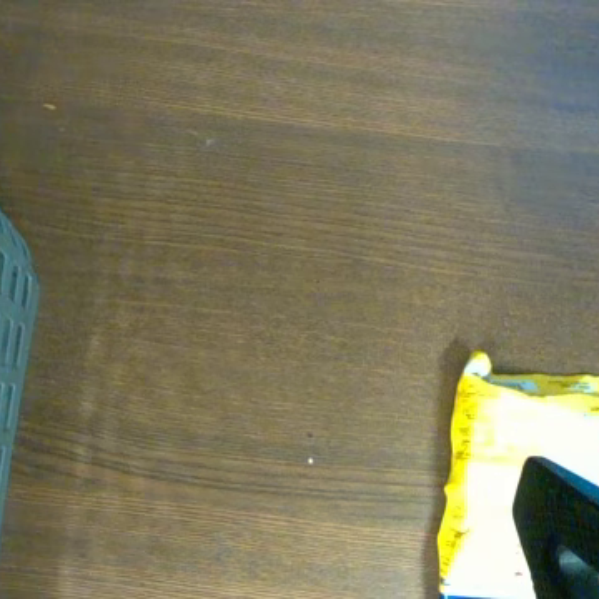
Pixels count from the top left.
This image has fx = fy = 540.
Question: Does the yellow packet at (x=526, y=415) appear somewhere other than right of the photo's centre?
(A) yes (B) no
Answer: (B) no

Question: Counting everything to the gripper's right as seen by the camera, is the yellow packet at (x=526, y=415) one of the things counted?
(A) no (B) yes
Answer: (B) yes

